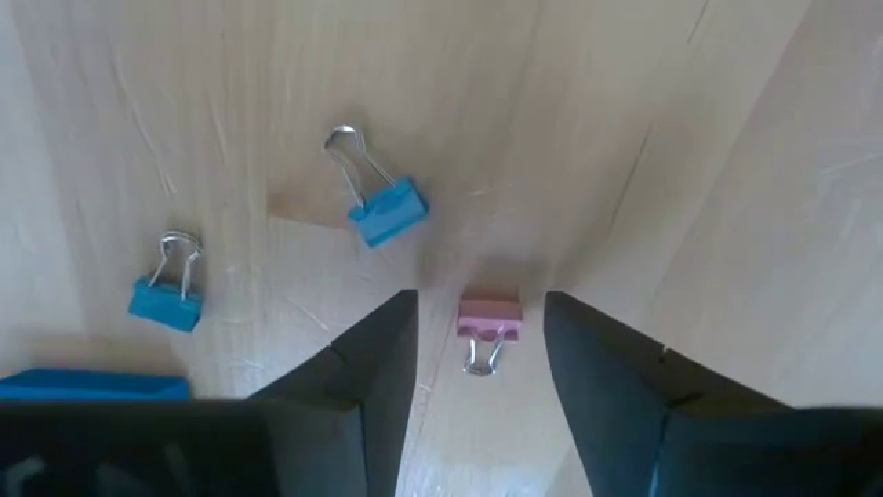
Query: What distance separates the pink binder clip @ x=489, y=320 from the camera (inches)? Answer in a sentence.
Result: It's about 4.3 inches away.
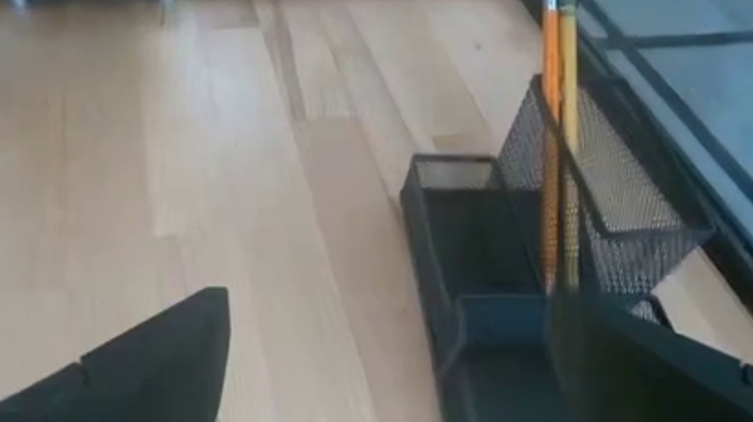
Query: What distance separates the pencil @ x=551, y=81 from the camera (inches)? Answer in a sentence.
Result: It's about 11.6 inches away.
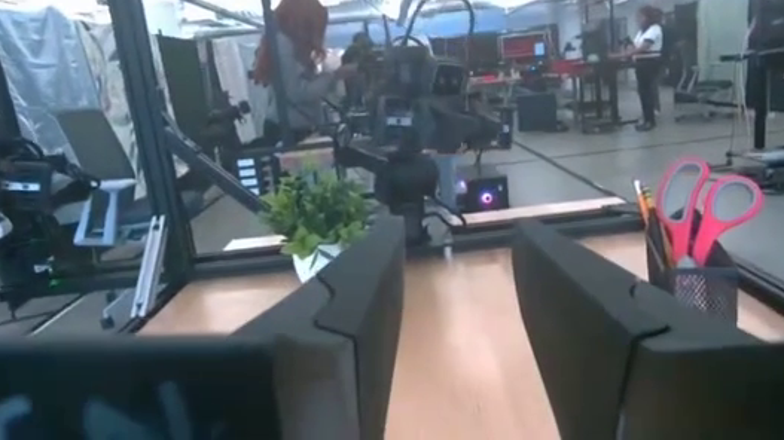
Query: What distance separates the scissors @ x=705, y=208 from the camera (inches)? Answer in a sentence.
Result: It's about 17.0 inches away.
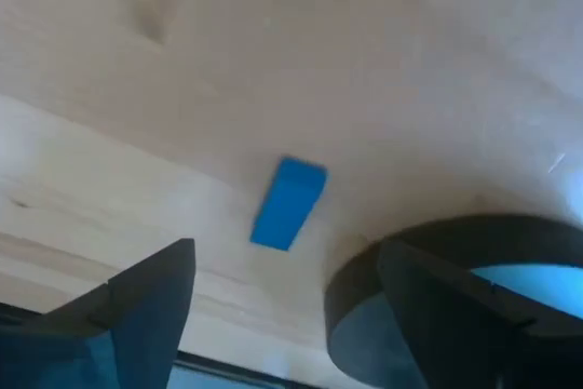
Query: What distance separates the small blue block from the camera (inches)? Answer in a sentence.
Result: It's about 6.2 inches away.
